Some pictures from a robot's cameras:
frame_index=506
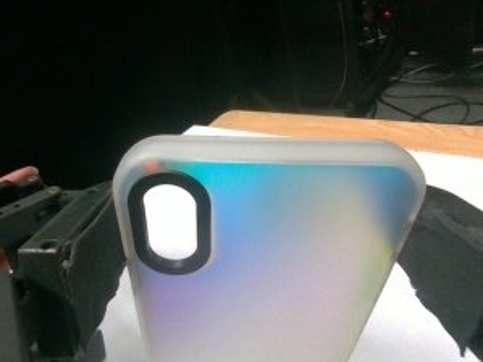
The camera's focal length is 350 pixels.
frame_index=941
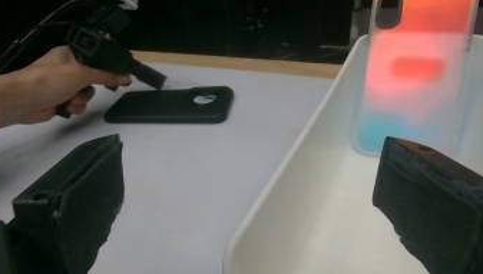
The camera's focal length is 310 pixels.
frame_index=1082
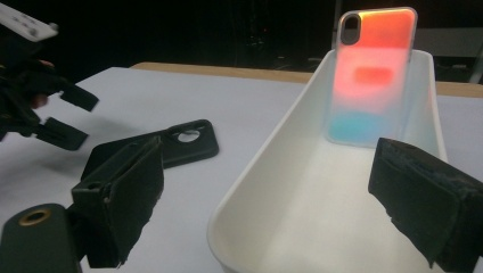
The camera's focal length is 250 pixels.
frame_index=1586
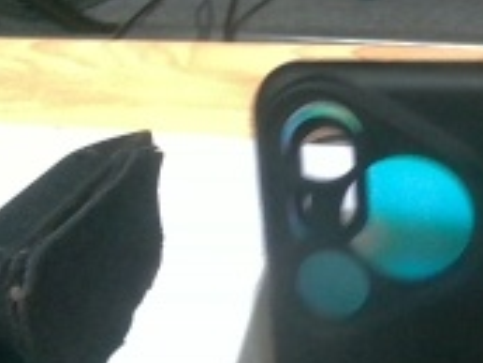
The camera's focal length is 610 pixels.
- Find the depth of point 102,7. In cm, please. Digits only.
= 159.6
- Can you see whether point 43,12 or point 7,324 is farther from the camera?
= point 43,12
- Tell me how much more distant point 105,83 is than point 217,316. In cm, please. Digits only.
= 14.6
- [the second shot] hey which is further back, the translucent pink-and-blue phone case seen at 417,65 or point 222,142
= point 222,142
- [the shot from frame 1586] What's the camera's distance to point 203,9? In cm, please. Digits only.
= 149.4
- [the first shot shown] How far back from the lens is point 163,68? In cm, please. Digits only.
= 136.4
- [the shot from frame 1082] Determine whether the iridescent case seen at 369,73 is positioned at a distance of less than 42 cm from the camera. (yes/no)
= yes
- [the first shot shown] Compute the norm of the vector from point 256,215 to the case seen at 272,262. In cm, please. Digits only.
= 1.4
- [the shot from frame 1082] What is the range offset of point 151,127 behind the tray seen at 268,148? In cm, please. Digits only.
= 21.9
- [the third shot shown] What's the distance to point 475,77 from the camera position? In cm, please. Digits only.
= 131.8
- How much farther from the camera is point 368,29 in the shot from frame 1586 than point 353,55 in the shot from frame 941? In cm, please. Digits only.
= 105.0
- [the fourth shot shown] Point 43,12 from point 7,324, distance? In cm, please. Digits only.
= 155.2
